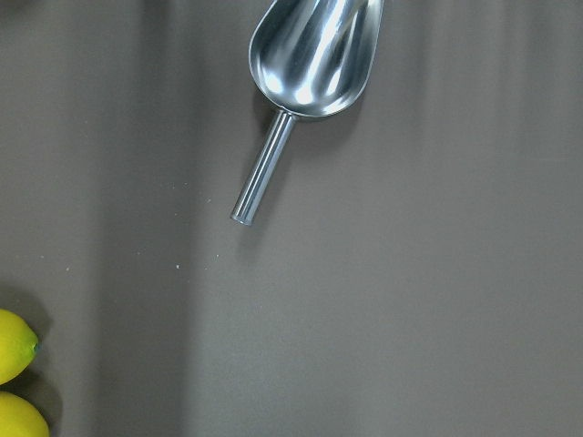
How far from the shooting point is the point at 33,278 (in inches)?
14.80

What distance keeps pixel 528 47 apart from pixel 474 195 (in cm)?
14.1

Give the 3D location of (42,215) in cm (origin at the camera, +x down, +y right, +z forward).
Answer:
(-0.2, -22.2, 37.2)

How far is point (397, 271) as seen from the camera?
0.39 m

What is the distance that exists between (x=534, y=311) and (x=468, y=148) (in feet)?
0.55

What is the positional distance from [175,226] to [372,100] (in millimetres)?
209

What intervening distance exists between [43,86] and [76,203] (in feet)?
0.35

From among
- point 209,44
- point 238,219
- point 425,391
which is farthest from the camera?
point 425,391

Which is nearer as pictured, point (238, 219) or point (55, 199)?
point (238, 219)

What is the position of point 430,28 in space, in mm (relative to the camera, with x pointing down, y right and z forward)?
(-168, 123, 375)

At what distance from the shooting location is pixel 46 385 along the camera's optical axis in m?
0.38

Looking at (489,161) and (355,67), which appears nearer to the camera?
(355,67)

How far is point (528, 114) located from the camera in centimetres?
38.3

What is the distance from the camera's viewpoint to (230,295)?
0.38 meters

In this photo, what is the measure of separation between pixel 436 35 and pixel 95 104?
1.010 feet

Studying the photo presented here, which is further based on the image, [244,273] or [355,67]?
[244,273]

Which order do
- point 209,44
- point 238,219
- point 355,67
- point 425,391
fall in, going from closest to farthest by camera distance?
point 238,219 → point 355,67 → point 209,44 → point 425,391

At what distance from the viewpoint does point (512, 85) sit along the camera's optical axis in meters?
0.38

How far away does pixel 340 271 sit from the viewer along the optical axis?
0.39 metres

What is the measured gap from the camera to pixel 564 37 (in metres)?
0.38

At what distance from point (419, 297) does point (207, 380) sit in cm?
21.0

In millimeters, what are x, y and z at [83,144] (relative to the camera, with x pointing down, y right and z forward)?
(-64, -184, 370)

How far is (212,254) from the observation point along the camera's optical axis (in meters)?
0.38
